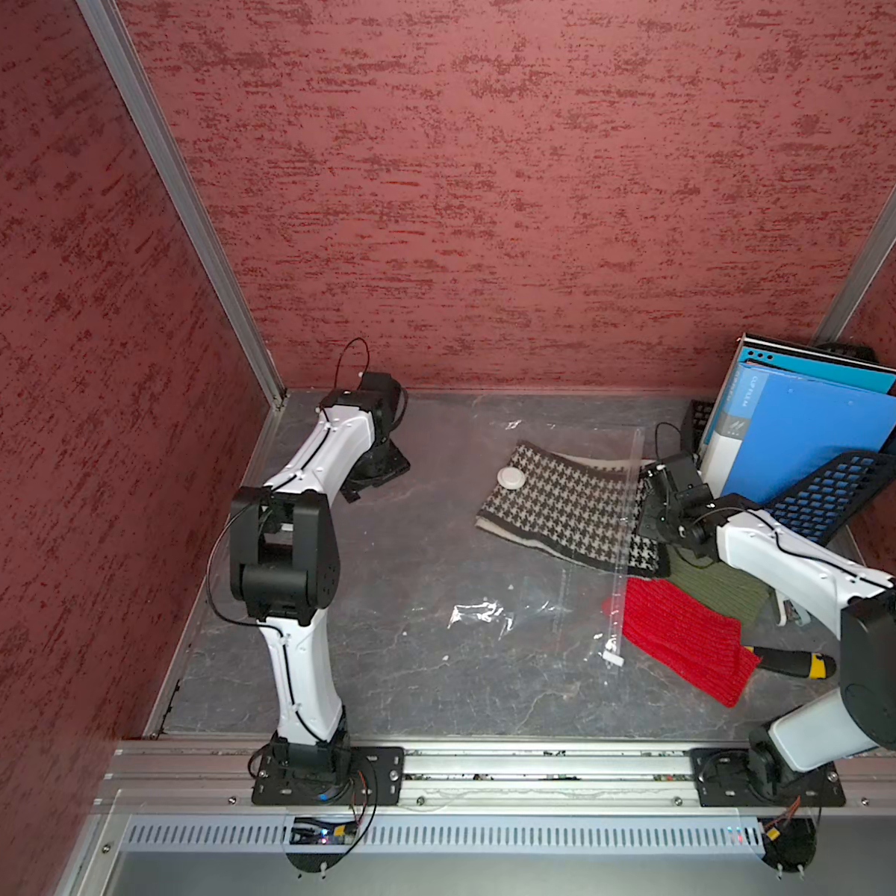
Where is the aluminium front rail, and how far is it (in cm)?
(443, 780), 76.3 cm
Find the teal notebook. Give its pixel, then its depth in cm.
(781, 353), 87.9 cm
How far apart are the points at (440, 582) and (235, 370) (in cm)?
61.6
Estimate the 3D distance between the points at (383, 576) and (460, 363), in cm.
49.6
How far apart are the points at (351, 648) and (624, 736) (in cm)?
44.3
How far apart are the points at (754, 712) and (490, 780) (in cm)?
40.7
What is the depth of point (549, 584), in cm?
94.0
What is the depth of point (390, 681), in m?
0.839
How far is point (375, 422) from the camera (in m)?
0.721
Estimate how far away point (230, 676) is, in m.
0.843
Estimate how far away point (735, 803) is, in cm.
73.6
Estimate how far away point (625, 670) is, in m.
0.849
